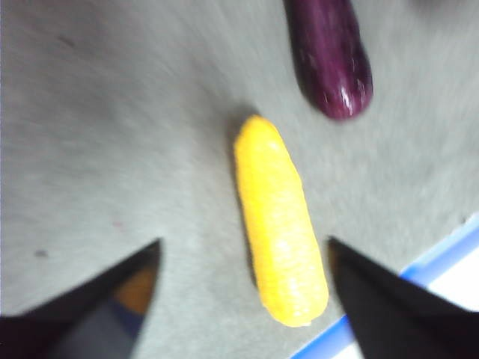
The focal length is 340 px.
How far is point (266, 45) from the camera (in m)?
0.238
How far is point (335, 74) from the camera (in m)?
0.220
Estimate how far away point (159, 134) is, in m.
0.214
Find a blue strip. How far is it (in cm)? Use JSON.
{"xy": [450, 254], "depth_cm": 29.4}
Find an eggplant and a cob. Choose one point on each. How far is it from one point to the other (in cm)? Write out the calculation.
Eggplant: at (328, 57), depth: about 22.1 cm
Cob: at (278, 217), depth: about 20.5 cm
Offset in the image plane: about 10.8 cm
Depth offset = 22.1 - 20.5 = 1.6 cm
Distance = sqrt(offset in the image plane^2 + depth offset^2) = sqrt(10.8^2 + 1.6^2) = 10.9 cm
